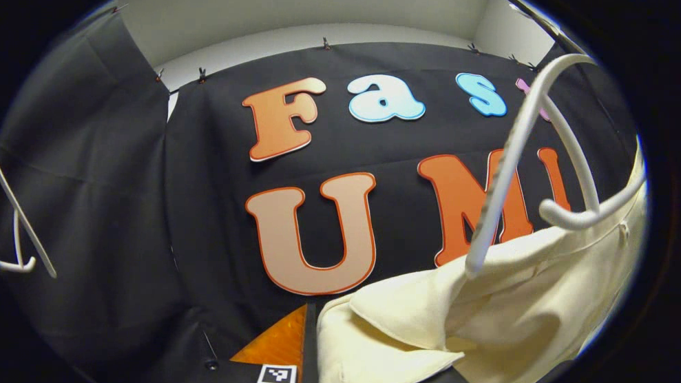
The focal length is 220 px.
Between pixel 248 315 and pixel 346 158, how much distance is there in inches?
21.11

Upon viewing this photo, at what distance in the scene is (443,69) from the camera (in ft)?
2.035

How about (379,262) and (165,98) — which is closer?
(379,262)

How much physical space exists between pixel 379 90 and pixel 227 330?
91.2cm

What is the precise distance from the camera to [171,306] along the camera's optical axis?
387mm

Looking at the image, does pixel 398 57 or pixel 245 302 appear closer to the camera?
pixel 245 302

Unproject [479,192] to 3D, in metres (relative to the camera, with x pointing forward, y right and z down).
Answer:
(0.452, 0.334, -0.002)

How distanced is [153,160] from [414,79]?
92.3 centimetres

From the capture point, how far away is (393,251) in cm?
46.2

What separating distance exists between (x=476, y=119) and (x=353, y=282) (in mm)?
614

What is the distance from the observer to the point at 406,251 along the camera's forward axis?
0.458m

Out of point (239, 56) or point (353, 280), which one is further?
point (239, 56)

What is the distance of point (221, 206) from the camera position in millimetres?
557

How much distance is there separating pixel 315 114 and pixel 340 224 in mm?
362

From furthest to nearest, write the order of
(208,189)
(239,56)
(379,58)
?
(239,56) > (379,58) > (208,189)

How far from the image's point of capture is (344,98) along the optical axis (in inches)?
24.14

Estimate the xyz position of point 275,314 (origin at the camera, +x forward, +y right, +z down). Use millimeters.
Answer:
(458, -158, 353)

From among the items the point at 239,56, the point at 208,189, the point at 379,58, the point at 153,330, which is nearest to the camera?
the point at 153,330

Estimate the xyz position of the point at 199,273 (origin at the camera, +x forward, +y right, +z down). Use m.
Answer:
(0.476, -0.384, 0.254)

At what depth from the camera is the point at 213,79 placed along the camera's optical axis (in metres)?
0.726

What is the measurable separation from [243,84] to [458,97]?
0.757m

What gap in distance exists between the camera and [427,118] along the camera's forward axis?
21.99 inches

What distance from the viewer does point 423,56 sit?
65.9 cm
